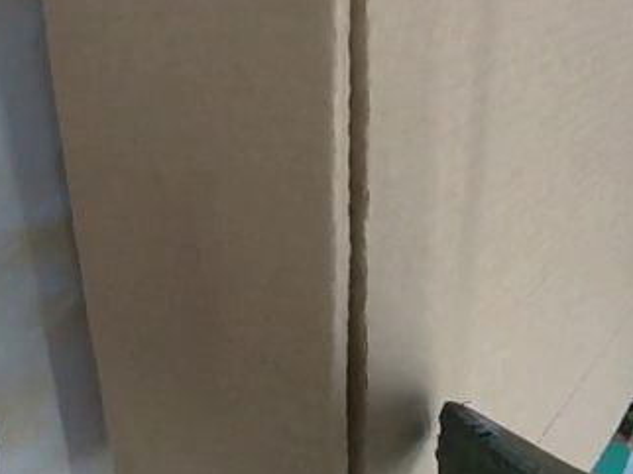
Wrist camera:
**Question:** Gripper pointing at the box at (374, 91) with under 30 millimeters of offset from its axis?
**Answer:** no

